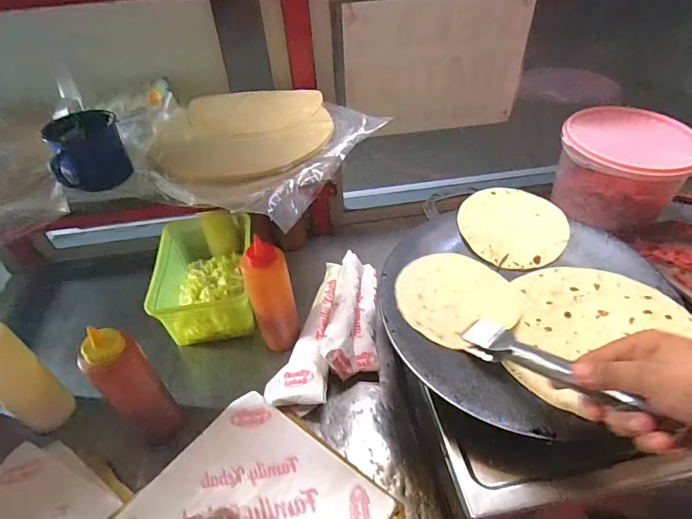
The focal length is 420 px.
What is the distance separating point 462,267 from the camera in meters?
0.544

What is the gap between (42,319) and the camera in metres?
0.705

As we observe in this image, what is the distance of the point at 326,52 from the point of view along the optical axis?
24.82 inches

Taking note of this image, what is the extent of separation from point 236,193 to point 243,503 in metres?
0.366

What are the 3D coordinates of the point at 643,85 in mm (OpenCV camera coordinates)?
(680, -399, 959)

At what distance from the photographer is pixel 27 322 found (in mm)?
696

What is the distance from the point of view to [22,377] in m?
0.539

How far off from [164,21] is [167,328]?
47.1cm

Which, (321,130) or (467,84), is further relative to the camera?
(467,84)

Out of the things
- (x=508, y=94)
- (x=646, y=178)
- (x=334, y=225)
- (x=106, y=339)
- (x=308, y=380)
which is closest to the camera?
(x=106, y=339)

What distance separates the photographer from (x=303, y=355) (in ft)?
1.962

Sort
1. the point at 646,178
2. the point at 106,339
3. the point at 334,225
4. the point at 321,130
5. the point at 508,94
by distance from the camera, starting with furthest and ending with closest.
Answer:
the point at 334,225, the point at 508,94, the point at 646,178, the point at 321,130, the point at 106,339

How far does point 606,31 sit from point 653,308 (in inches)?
31.15

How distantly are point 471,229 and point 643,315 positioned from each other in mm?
220

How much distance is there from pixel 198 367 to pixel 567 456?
51.9 cm

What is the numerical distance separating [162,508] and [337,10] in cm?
68.9

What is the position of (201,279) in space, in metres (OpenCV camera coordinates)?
(-0.262, 0.036, 0.759)

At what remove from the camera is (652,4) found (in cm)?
85.0

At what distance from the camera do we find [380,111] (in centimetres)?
70.1

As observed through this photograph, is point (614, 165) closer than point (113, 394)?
No

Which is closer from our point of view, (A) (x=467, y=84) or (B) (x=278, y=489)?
(B) (x=278, y=489)

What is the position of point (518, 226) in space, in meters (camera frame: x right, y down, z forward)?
(0.237, -0.046, 0.577)

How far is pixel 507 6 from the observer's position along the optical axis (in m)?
0.622
